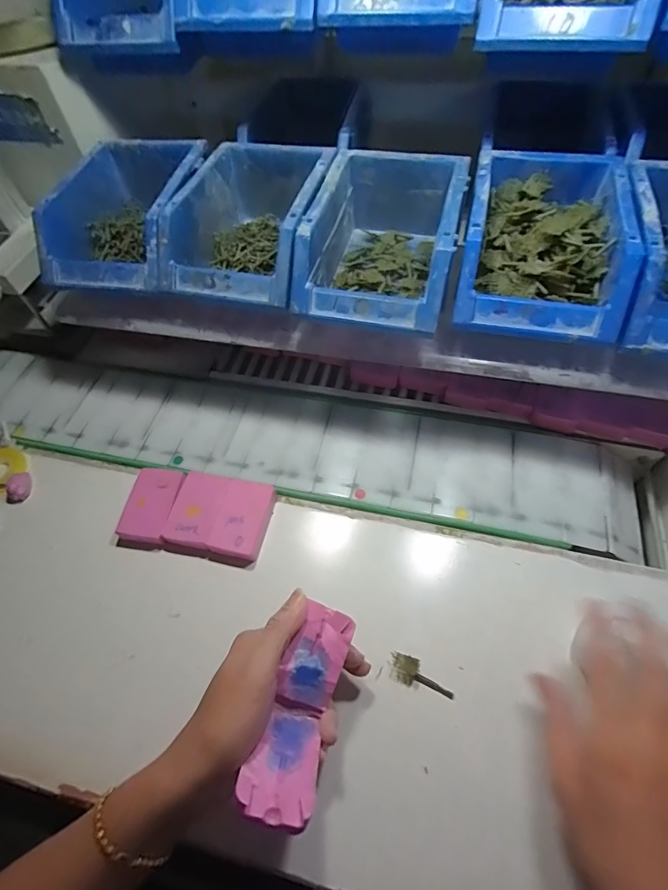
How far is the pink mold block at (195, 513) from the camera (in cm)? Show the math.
Endpoints: (207, 473), (182, 552)
Real size ~ 7.8 cm
Size in pixels = sqrt((207 - 182)**2 + (552 - 473)**2) = 83 px
Focal length ~ 430 px
Distance from the camera = focal length * real size / size in pixels = 430 * 7.8 / 83 = 40.4 cm
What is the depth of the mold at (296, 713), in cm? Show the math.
Endpoints: (338, 610), (266, 825)
Real size ~ 14.9 cm
Size in pixels = sqrt((338 - 266)**2 + (825 - 610)**2) = 227 px
Distance from the camera = focal length * real size / size in pixels = 430 * 14.9 / 227 = 28.2 cm
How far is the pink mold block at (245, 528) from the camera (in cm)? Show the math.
Endpoints: (254, 482), (228, 563)
Real size ~ 8.0 cm
Size in pixels = sqrt((254 - 228)**2 + (563 - 482)**2) = 85 px
Distance from the camera = focal length * real size / size in pixels = 430 * 8.0 / 85 = 40.5 cm
